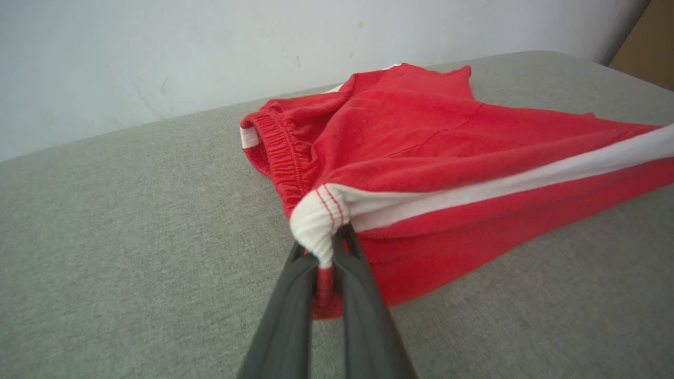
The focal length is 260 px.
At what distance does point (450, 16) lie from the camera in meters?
0.533

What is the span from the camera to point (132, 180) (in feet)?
0.758

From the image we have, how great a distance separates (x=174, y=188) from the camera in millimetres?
216

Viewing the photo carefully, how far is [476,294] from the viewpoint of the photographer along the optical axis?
143 millimetres

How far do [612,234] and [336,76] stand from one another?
483 millimetres

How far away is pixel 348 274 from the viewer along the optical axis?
2.77 inches

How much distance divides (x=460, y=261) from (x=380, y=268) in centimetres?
5.1

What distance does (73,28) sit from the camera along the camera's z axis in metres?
0.322

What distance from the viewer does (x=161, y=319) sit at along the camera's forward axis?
0.458 ft

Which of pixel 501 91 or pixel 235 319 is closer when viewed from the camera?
pixel 235 319

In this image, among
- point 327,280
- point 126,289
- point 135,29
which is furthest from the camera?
point 135,29

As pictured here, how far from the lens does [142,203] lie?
0.206 m

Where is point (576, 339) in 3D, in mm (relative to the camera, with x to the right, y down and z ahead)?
(128, 83, 129)

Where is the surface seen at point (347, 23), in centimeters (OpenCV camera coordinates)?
(2.3, -29.3, 46.5)

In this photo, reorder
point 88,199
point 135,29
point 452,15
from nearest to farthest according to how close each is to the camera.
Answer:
point 88,199
point 135,29
point 452,15

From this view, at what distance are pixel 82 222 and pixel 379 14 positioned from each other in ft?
1.739

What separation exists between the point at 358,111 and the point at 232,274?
0.554 ft

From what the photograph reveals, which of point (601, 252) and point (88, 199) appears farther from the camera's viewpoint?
point (88, 199)

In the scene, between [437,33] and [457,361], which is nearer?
[457,361]

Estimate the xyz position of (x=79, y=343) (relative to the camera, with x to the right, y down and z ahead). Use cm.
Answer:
(-14.2, 8.9, 13.3)

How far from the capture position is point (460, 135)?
8.52 inches

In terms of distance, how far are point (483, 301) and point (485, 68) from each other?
34.8cm

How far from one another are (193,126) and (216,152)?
0.263ft
